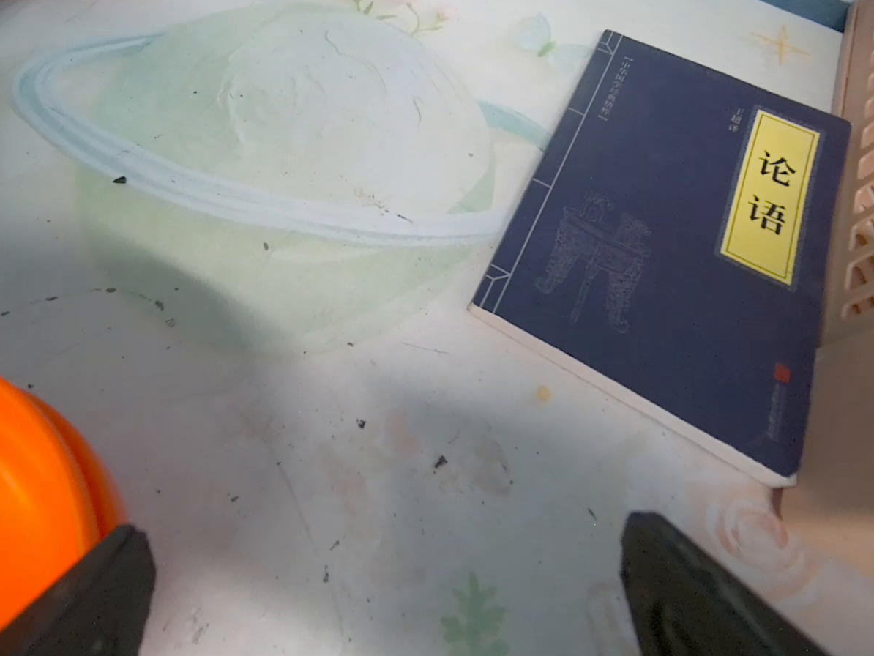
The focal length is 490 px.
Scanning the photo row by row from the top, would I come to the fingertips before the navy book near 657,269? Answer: No.
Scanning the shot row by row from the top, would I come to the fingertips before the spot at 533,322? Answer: No.
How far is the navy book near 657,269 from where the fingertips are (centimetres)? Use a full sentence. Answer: From the fingertips, the distance to the navy book near 657,269 comes to 18.1 cm.
